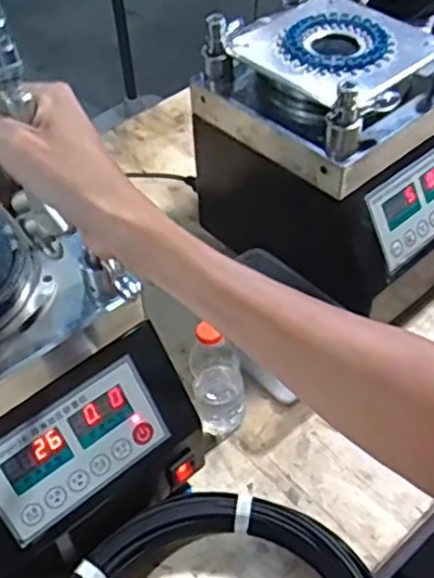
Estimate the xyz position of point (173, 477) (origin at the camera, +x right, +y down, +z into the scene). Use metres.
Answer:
(-0.041, 0.178, 0.624)

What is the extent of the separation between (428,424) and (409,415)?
12 millimetres

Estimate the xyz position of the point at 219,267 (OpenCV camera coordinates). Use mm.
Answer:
(2, -12, 385)

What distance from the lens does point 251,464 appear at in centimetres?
68.6

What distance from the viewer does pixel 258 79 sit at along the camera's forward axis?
2.382 ft

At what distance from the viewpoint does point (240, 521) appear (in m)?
0.603

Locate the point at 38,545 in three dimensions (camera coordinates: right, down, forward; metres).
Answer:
(-0.146, 0.209, 0.535)

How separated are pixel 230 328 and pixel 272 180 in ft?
1.227

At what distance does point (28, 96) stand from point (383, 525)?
0.491 m

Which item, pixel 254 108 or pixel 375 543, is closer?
pixel 375 543

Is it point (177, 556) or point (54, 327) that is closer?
point (54, 327)

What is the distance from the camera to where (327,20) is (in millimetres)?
742

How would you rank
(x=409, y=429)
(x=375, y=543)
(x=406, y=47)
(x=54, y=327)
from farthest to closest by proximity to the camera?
(x=406, y=47)
(x=375, y=543)
(x=54, y=327)
(x=409, y=429)

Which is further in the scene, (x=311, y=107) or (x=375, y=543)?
(x=311, y=107)

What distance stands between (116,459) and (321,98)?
40.1cm

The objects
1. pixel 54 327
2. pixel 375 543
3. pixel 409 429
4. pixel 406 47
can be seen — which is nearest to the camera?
pixel 409 429

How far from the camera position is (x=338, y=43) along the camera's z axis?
0.726 m

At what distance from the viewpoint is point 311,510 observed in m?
0.652

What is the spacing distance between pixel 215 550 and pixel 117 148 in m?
0.658

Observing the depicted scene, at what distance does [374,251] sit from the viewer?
69.9 cm

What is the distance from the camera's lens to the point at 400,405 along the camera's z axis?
377 mm

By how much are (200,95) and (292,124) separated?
12.2 cm

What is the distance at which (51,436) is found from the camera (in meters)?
0.531
